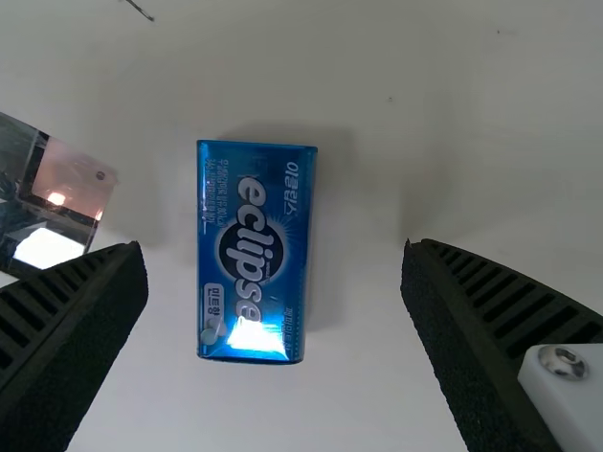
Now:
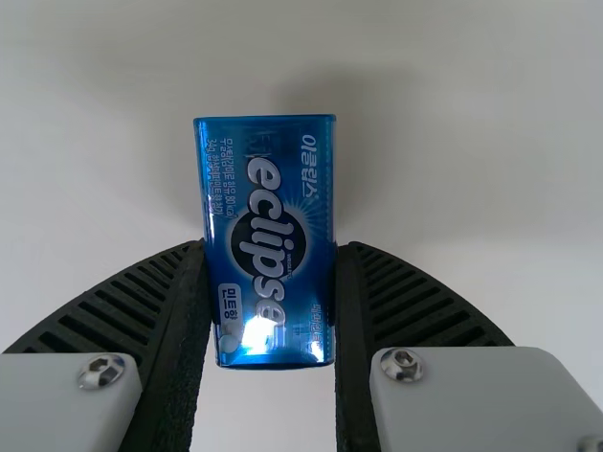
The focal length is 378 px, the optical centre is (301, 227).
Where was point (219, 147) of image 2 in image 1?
moved
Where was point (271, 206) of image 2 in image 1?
moved
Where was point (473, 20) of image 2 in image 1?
out of view
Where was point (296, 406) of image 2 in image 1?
out of view
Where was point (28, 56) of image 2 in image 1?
[407, 116]
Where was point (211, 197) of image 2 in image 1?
moved
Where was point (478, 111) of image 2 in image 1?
out of view
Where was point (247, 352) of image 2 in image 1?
moved
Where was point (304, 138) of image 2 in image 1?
moved
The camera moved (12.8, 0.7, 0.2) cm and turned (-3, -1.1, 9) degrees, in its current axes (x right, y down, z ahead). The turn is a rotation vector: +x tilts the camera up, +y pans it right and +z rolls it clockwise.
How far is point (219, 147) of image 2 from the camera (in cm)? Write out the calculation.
Same point in image 1: it moved, so can't triangulate
Depth by eye ≈ 9.7 cm
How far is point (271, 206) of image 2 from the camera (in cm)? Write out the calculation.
Same point in image 1: it moved, so can't triangulate
Depth by eye ≈ 10.1 cm
